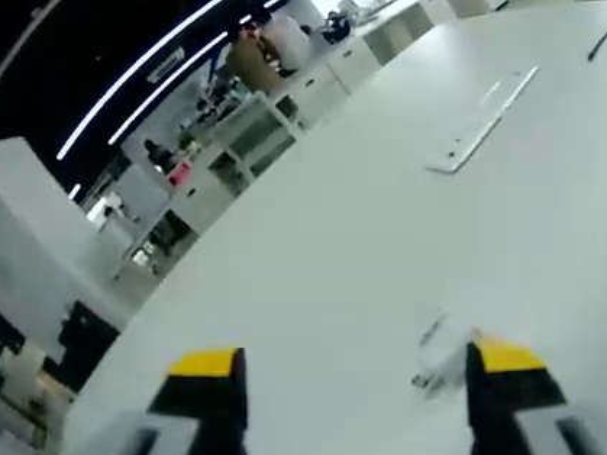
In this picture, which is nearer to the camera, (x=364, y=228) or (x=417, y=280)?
(x=417, y=280)

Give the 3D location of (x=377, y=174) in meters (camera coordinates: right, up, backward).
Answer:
(0.119, 0.086, -0.482)

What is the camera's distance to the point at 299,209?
585mm

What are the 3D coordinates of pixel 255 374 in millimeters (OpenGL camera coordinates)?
(-66, -187, -357)

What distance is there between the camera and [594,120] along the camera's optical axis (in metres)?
0.22

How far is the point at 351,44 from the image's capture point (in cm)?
219.0

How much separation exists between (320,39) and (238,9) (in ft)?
8.57

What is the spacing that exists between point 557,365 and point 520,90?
1.385 feet

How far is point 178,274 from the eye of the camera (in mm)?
831

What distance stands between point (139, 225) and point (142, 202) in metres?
0.27

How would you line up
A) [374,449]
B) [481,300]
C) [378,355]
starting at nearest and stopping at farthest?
[374,449]
[481,300]
[378,355]

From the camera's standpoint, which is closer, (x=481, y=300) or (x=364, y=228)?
(x=481, y=300)

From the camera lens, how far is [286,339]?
365mm

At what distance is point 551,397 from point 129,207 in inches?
99.38

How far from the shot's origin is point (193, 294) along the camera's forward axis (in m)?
0.66

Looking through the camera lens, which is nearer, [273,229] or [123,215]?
[273,229]

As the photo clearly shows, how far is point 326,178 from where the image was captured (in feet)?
1.95

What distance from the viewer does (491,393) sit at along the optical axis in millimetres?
67

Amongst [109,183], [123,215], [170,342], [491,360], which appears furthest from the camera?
[109,183]

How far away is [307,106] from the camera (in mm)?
2194

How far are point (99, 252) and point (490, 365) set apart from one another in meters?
3.17

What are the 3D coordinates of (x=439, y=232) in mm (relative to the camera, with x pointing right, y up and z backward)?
(149, -7, -313)

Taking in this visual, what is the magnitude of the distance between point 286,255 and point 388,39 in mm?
3249
